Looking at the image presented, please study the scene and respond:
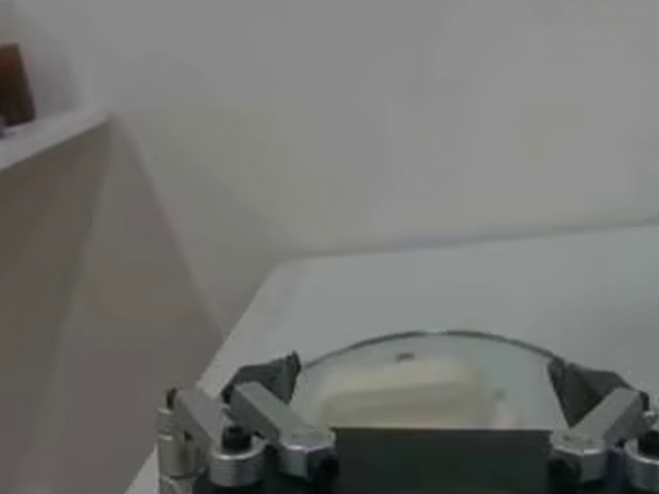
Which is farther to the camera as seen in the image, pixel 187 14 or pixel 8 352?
pixel 8 352

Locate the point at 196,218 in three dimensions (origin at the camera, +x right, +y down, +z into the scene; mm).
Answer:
(-154, -35, 768)

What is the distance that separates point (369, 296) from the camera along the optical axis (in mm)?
624

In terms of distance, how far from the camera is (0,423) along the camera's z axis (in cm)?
100.1

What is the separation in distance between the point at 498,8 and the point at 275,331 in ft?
1.223

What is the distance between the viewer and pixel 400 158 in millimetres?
672

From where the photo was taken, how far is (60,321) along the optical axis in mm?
888

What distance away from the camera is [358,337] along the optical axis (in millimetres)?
557

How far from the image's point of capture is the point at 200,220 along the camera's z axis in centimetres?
76.8

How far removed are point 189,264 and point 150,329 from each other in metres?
0.119

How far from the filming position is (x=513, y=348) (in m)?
0.491

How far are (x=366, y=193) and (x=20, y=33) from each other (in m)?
0.420

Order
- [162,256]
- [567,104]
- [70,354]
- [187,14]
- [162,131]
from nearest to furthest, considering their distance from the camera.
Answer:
[567,104] < [187,14] < [162,131] < [162,256] < [70,354]

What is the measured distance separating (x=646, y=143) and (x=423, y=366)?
382mm

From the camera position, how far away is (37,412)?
972 mm

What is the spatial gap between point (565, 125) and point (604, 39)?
90mm

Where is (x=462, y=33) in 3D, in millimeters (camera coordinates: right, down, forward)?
(131, -209, 601)

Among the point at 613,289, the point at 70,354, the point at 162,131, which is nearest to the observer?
the point at 613,289

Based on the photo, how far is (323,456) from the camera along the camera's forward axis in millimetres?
155

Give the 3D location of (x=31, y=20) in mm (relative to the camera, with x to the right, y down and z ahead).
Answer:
(-322, -248, 715)

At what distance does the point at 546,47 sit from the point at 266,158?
321 mm

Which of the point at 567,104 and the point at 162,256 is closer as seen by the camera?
the point at 567,104

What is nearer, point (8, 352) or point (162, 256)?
point (162, 256)
